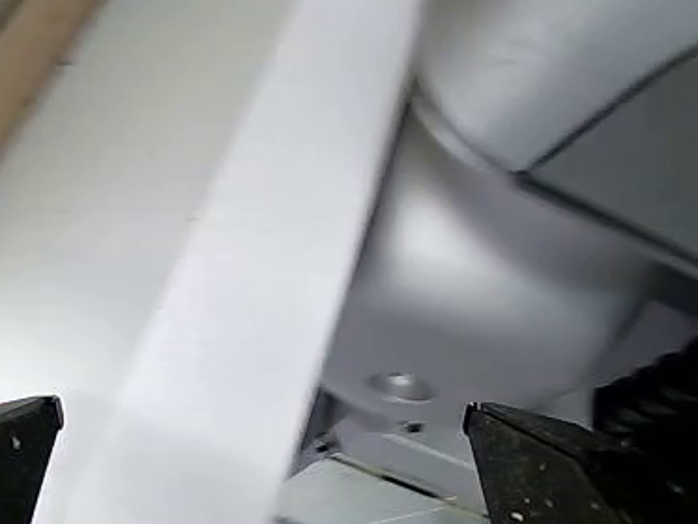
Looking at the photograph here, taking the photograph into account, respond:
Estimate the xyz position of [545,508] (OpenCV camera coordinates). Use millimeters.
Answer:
(26, 32, 74)

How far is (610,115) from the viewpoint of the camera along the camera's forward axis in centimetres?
9.4

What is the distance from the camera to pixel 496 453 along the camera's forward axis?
88mm

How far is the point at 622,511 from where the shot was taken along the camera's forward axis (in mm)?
61

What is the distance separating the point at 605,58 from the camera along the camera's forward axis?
88mm

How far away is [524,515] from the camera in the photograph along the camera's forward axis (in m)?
0.078

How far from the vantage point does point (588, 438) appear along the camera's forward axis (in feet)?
0.255

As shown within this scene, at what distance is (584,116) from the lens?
9.6cm

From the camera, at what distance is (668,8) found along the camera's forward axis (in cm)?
8.0

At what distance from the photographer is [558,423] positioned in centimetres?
8.5
